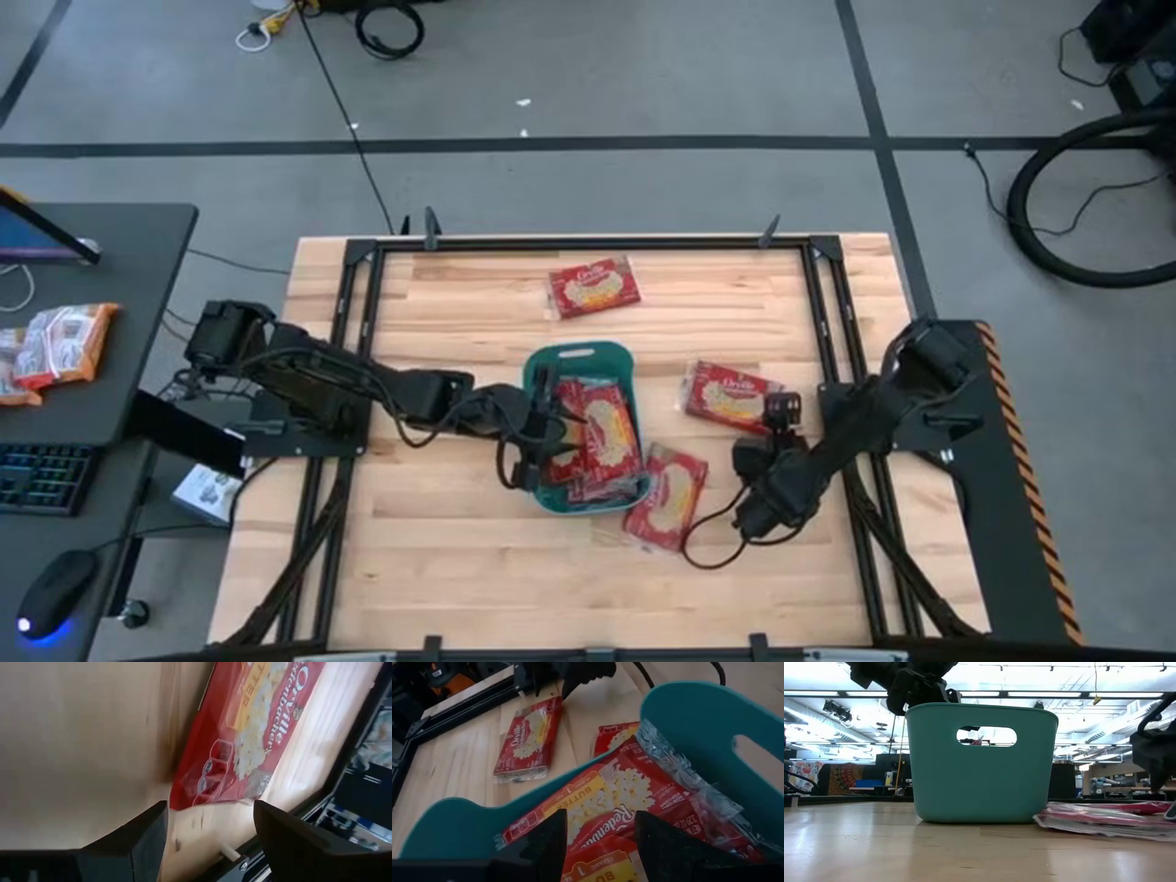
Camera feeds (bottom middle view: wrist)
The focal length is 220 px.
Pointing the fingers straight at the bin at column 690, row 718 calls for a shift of 7.6 cm right and 4.5 cm up.
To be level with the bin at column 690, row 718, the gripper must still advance 8.8 cm.
